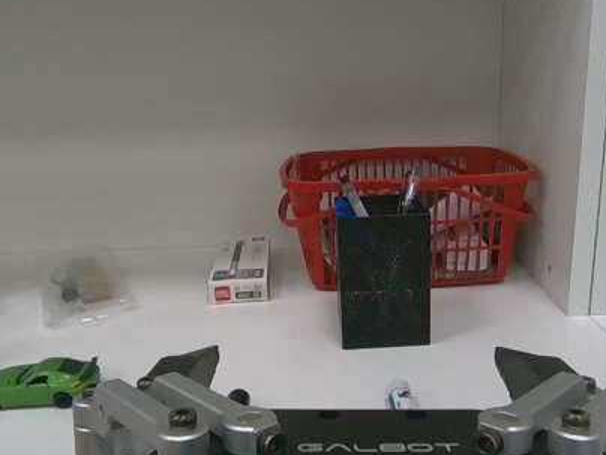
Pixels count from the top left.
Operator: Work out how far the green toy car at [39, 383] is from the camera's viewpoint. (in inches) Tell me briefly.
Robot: Depth: 16.3 inches.
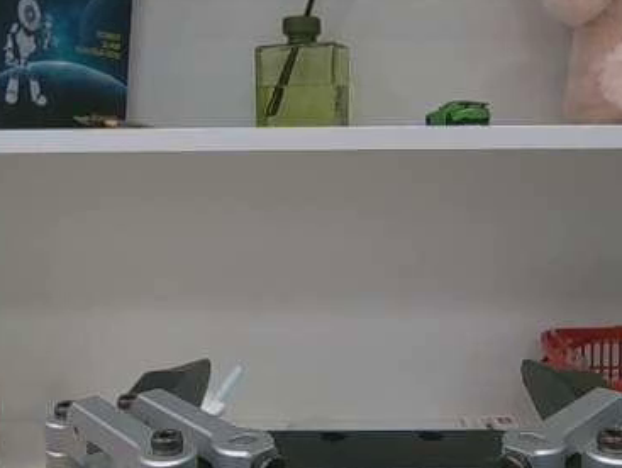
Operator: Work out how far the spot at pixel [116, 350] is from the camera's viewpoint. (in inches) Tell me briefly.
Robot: Depth: 31.8 inches.
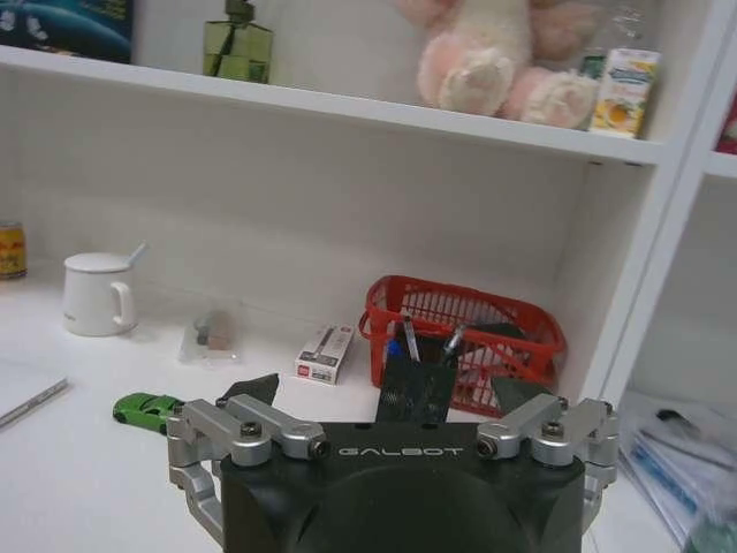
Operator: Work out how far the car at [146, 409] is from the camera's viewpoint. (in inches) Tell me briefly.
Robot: Depth: 17.6 inches.
